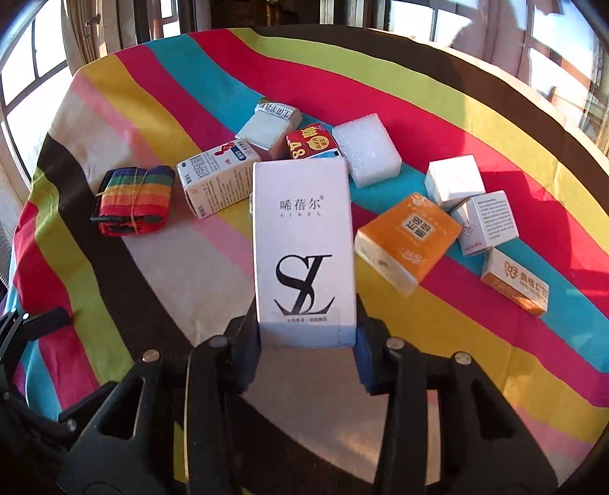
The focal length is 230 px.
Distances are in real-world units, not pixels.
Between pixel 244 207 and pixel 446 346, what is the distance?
0.192 metres

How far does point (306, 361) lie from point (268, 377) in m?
0.023

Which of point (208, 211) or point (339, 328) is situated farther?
point (208, 211)

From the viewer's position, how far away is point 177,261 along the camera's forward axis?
16.0 centimetres

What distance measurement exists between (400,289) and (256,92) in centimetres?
27.6

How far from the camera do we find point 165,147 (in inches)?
8.07

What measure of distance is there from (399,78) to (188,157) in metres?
0.247

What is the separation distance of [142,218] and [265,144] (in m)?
0.124

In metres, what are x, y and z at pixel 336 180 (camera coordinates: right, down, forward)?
(0.012, -0.024, 0.096)

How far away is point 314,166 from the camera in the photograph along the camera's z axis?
98mm

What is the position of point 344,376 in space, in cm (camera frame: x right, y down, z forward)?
(2.0, 7.7, 11.3)

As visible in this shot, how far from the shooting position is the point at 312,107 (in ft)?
0.785

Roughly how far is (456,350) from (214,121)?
320 mm

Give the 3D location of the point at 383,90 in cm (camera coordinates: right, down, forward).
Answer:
(8.2, -16.2, 21.0)

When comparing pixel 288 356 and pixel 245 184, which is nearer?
pixel 288 356

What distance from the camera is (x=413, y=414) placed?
42 millimetres

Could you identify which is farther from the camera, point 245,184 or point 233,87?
point 233,87

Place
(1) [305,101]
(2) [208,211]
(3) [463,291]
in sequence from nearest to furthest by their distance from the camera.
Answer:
1. (3) [463,291]
2. (2) [208,211]
3. (1) [305,101]

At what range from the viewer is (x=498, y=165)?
0.169 m

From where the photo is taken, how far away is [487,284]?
149 millimetres

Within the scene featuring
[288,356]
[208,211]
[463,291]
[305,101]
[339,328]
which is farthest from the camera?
[305,101]

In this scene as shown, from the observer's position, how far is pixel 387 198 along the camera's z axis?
7.85 inches

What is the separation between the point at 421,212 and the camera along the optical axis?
0.525 feet
